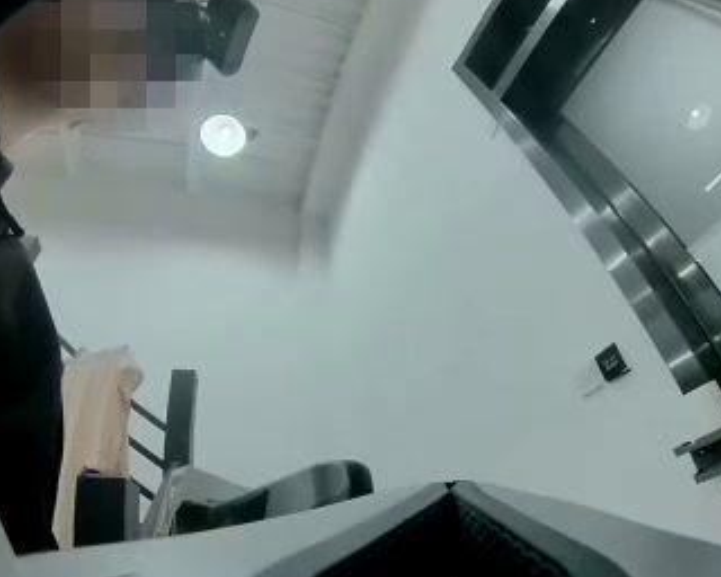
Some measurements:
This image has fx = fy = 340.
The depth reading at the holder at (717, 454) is 0.40 meters.
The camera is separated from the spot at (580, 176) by 1.06 meters.
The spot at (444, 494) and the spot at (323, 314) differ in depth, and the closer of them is the spot at (444, 494).
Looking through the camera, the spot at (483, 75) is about 1.77 meters away.
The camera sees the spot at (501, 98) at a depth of 1.43 meters.
